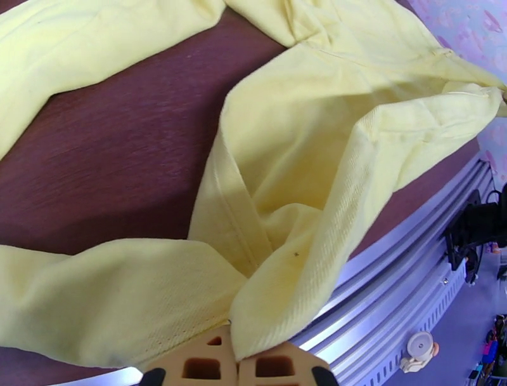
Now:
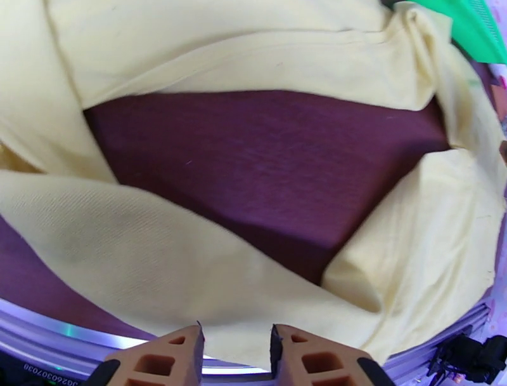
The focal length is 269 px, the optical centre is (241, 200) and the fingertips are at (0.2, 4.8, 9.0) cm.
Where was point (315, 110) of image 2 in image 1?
[93, 110]
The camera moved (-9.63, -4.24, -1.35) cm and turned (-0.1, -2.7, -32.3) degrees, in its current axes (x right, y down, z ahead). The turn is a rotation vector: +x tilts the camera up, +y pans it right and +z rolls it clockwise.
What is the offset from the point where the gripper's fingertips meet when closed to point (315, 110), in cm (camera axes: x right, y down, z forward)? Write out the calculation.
Match in image 1: (93, 110)
Lens distortion: too large to triangulate
Depth by eye ≈ 17.2 cm
Right of the camera ≈ 5.1 cm
Down from the camera ≈ -6.2 cm
Offset = (right, down, depth) - fingertips = (5.1, -6.2, 17.2) - (0.2, 4.8, 9.0) = (4.9, -11.0, 8.2) cm
Between the fingers? no
